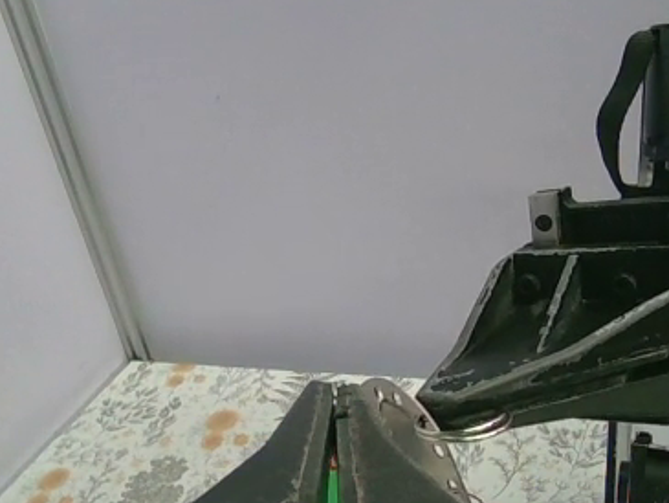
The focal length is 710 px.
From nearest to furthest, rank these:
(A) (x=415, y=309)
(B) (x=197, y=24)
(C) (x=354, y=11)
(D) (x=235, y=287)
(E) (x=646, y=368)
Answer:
(E) (x=646, y=368) < (C) (x=354, y=11) < (B) (x=197, y=24) < (A) (x=415, y=309) < (D) (x=235, y=287)

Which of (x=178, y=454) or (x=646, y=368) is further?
(x=178, y=454)

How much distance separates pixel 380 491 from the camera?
0.286 feet

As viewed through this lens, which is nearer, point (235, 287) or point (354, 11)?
point (354, 11)

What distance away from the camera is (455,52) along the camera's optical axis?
789 mm

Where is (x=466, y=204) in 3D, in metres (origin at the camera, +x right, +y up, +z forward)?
(0.159, 0.055, 0.866)

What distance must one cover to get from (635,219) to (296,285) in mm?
789

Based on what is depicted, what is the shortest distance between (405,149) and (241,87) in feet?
0.713

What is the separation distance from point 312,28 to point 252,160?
0.623ft

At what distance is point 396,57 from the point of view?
0.813m

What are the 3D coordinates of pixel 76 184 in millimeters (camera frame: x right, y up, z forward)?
(-367, 94, 1025)

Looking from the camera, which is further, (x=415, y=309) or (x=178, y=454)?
(x=415, y=309)

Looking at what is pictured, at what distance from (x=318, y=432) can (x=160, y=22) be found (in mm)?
858

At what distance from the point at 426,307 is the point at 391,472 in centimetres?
86.4

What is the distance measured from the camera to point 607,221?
234 millimetres

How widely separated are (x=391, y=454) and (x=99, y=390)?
102.6 centimetres

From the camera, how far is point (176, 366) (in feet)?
3.510

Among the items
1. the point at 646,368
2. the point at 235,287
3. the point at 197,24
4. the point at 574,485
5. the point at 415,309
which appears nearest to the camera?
the point at 646,368

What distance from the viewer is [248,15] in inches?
33.34

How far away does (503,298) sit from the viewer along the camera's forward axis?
0.224 metres

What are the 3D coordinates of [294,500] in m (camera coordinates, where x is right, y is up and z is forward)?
(-0.005, -0.030, 0.084)

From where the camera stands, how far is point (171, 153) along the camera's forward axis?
0.970m

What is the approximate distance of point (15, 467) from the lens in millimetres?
913
